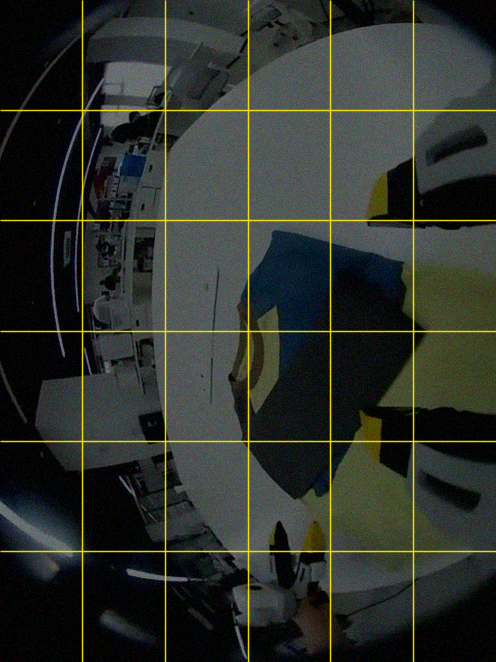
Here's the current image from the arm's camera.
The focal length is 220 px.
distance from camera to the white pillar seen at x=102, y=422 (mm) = 2098
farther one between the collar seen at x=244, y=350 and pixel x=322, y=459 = collar seen at x=244, y=350
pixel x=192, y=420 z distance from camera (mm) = 587
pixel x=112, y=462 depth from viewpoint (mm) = 2081
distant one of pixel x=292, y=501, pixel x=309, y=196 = pixel x=292, y=501
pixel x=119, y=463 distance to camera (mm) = 2165
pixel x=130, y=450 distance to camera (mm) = 2231
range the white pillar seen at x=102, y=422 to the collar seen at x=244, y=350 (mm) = 3085
